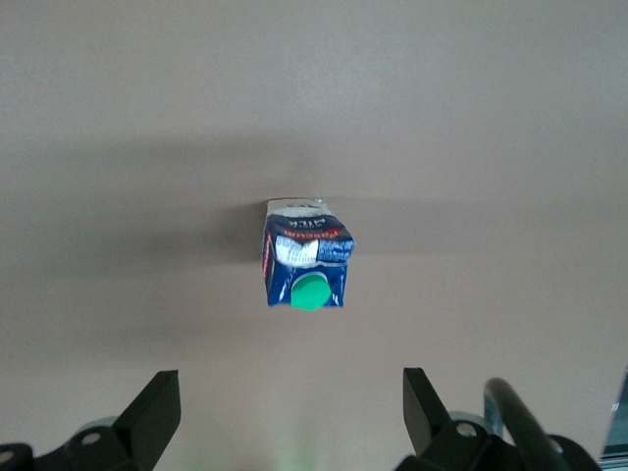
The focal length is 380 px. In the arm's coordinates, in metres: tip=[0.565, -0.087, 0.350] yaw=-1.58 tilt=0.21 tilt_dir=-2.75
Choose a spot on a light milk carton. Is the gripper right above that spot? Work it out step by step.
Light milk carton: at (306, 259)
Going straight down, the gripper lands at: (285, 255)
Gap right in the picture ≈ 0.017 m
Gap up in the picture ≈ -0.004 m
Picture right, in the arm's axes = (cos(yaw), sin(yaw)) = (cos(-1.58), sin(-1.58)) = (-0.009, -1.000)
Picture up, in the arm's axes = (-sin(yaw), cos(yaw)) = (1.000, -0.009)
Move = gap right · picture right + gap up · picture up = 0.017 · (-0.009, -1.000) + (-0.004) · (1.000, -0.009) = (-0.004, -0.017) m
New position = tip + move = (0.565, -0.087) + (-0.004, -0.017) = (0.561, -0.104) m
Distance to move = √((-0.004)² + (-0.017)²) = 0.017 m
Lined up (within 0.02 m)? 0.017 < 0.02, so yes
